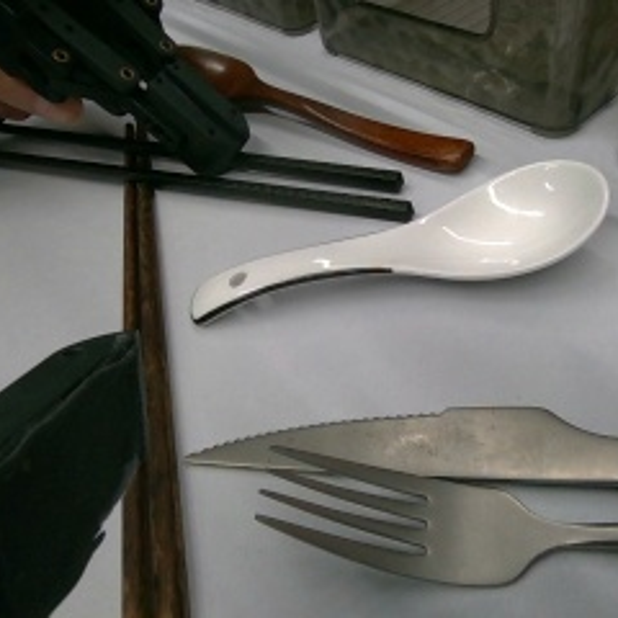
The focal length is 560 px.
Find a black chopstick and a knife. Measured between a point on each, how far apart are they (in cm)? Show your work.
Black chopstick: at (384, 209), depth ~ 20.0 cm
Knife: at (462, 444), depth ~ 14.1 cm
Difference across the image ~ 7.1 cm
Depth difference = 20.0 - 14.1 = 5.9 cm
Distance = sqrt(difference across the image**2 + depth difference**2) = sqrt(7.1**2 + 5.9**2) = 9.2 cm
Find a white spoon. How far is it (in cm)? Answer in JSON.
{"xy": [521, 220], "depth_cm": 17.5}
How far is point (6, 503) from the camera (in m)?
0.05
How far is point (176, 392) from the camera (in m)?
0.17
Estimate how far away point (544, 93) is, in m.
0.21
